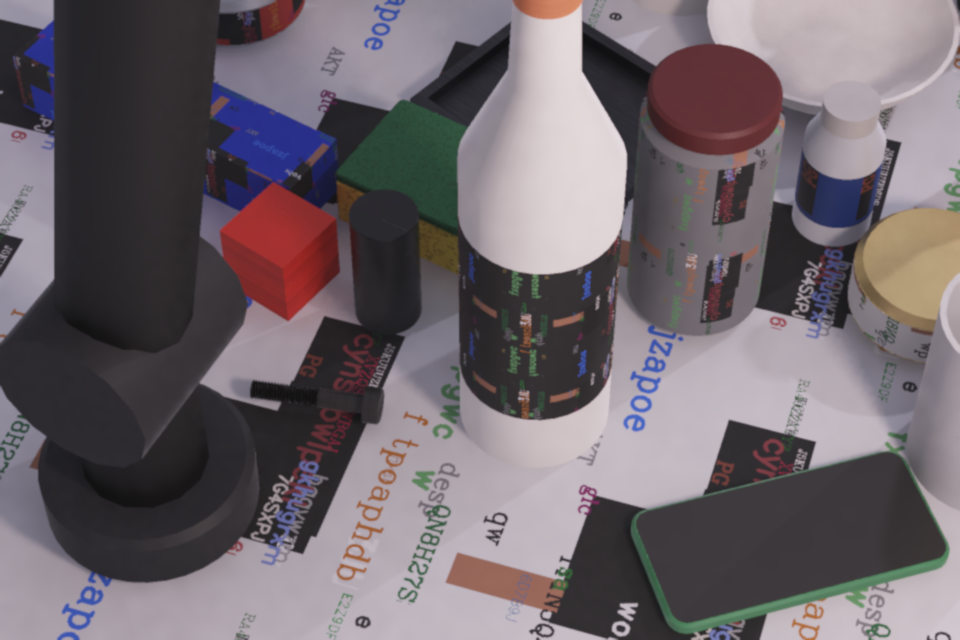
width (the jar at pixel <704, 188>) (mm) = 69
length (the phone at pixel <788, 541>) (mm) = 145
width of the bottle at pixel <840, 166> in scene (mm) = 42
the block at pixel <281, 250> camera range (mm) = 1159
